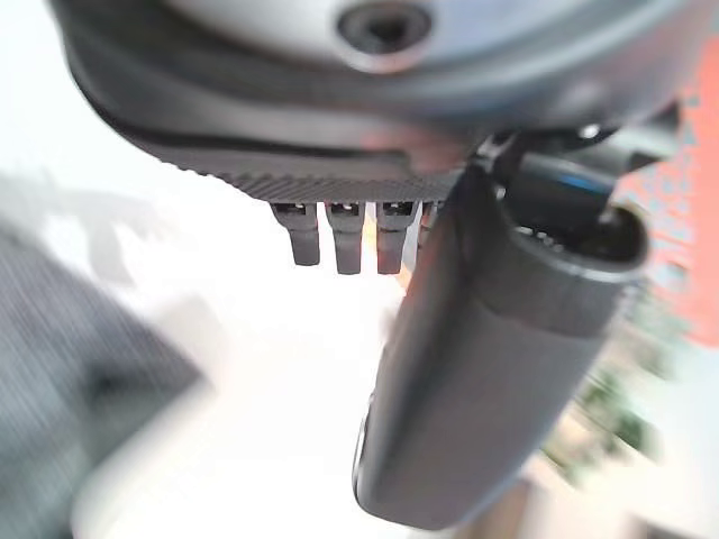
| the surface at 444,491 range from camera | 8.6 cm. |
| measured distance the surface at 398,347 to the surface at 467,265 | 3.1 cm. |
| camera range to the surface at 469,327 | 6.4 cm. |
